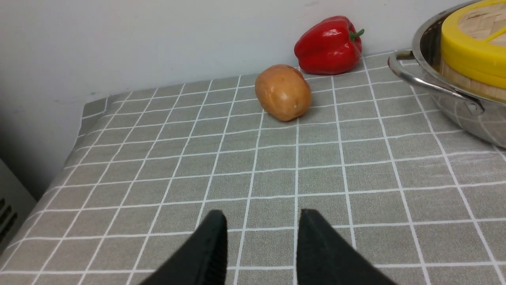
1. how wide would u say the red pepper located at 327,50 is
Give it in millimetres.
89 millimetres.
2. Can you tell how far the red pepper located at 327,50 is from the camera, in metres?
0.475 metres.
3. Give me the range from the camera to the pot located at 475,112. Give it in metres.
0.310 metres.
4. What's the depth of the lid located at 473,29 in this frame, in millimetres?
350 millimetres.
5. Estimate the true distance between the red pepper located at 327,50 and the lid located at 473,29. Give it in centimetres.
17.2 centimetres.
